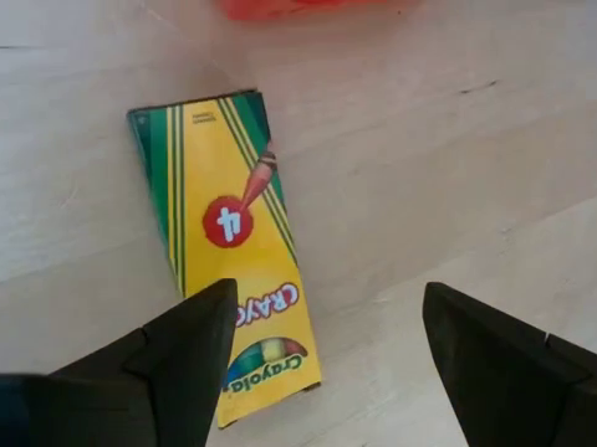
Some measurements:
Which is nearer in depth, the point at x=476, y=386 or the point at x=166, y=57?
=> the point at x=476, y=386
whats closer to the camera the point at x=56, y=41 or the point at x=343, y=421
=> the point at x=56, y=41
Depth reading at the point at x=263, y=226 (centimetres)?
=> 12.4 centimeters
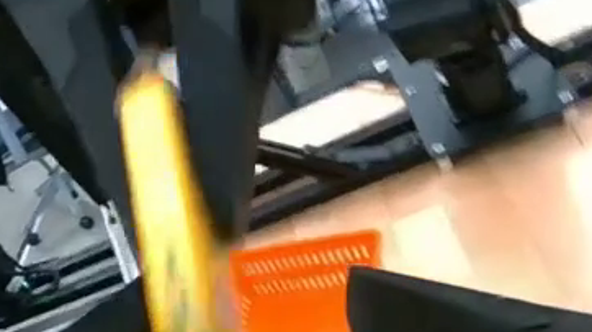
Which is nearer in depth, the point at x=543, y=259 or the point at x=170, y=203?
=> the point at x=170, y=203
whats closer to the camera the point at x=246, y=283 or the point at x=396, y=82
=> the point at x=246, y=283
Depth reading at the point at x=291, y=228 (centimetres)?
=> 55.3 centimeters
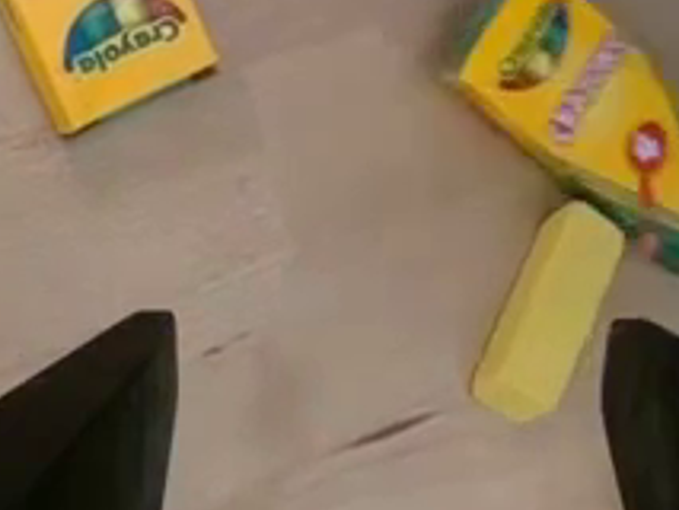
Which is nearer in depth, the point at x=482, y=39 or the point at x=157, y=412?
=> the point at x=157, y=412
whats closer to the camera the point at x=342, y=479 or the point at x=160, y=36
=> the point at x=160, y=36
Depth reading at the point at x=677, y=160 (centimetres)?
=> 29.2 centimeters
